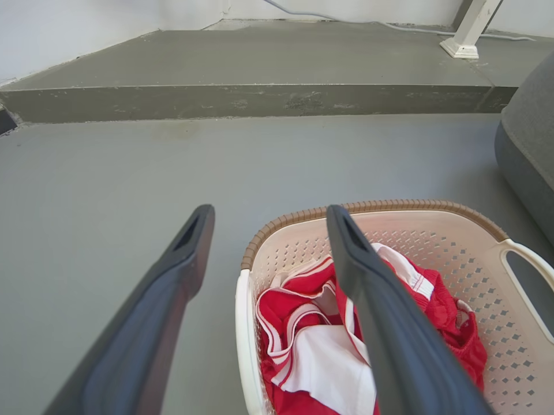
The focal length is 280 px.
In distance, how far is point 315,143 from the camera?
0.568 metres

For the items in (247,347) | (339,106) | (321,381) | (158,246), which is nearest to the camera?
(247,347)

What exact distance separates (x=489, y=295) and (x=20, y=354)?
55.0 centimetres

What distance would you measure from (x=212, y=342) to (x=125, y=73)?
517 mm

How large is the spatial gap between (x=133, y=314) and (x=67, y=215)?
467 mm

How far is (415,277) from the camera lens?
11.63 inches

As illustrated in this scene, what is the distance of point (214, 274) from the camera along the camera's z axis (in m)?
0.398

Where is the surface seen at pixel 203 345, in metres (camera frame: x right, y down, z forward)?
(-0.090, 0.170, 0.348)

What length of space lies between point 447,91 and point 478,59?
184mm

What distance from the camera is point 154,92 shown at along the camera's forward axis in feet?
1.709

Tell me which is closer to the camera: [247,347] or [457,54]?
[247,347]

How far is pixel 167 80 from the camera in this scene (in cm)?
52.4

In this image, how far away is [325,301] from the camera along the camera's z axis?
0.344 meters

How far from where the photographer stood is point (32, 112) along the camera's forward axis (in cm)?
50.8

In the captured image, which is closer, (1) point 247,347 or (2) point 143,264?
(1) point 247,347

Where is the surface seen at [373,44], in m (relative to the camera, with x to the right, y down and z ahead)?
(0.236, -0.402, 0.691)

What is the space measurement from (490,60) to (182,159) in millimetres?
778

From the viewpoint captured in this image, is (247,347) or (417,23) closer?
(247,347)

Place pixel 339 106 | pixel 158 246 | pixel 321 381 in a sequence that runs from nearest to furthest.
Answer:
pixel 321 381
pixel 158 246
pixel 339 106

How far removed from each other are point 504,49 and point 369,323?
1004mm

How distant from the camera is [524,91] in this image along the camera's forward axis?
0.450 metres

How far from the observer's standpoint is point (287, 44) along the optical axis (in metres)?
0.651

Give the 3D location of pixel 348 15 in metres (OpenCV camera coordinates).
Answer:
(0.201, -0.542, 0.782)
